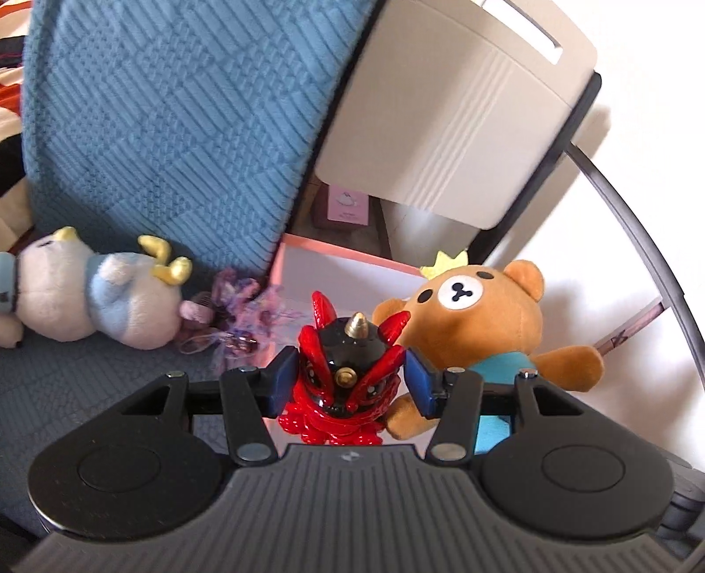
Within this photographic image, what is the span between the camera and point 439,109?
327 mm

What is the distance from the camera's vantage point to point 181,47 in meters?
0.21

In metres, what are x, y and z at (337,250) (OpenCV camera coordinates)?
(-0.019, -0.034, 0.405)

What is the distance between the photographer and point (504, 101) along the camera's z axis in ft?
1.07

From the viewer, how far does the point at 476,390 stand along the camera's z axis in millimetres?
89

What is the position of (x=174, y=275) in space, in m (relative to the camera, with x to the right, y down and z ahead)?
(-0.182, -0.003, 0.308)

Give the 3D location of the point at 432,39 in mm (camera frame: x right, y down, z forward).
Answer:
(79, -240, 267)

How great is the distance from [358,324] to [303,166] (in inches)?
8.41

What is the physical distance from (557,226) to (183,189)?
22.20 inches

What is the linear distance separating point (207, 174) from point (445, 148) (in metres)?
0.27

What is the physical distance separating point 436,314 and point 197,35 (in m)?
0.30

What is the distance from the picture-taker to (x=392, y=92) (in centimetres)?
30.6

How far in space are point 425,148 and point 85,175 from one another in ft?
1.30

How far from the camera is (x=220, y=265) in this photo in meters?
0.38

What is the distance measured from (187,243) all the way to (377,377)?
0.31 meters

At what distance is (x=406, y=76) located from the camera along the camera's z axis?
295 mm

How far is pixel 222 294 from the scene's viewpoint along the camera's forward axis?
0.34m

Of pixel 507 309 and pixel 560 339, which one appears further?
pixel 560 339

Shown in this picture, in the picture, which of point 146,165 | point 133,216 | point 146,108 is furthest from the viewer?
point 133,216

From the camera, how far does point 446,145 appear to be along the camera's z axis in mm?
361

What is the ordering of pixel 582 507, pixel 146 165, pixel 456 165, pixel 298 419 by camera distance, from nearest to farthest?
pixel 582 507
pixel 298 419
pixel 146 165
pixel 456 165

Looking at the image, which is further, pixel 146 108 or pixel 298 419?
pixel 146 108
